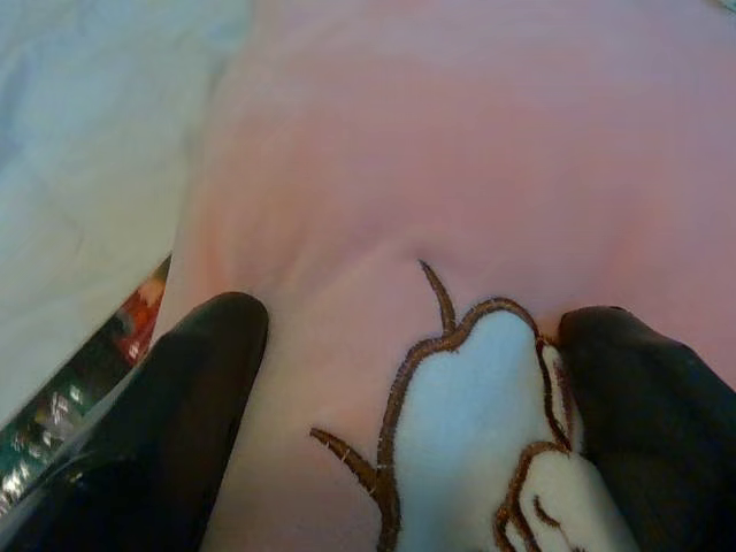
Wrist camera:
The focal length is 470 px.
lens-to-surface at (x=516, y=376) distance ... 9 centimetres.
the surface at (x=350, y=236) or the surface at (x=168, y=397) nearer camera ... The surface at (x=168, y=397).
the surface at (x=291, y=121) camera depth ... 13 centimetres.
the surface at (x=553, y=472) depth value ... 8 centimetres.
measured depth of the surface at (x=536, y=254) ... 10 centimetres.
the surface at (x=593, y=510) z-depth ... 8 centimetres.
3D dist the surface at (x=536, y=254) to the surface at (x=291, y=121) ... 7 centimetres.
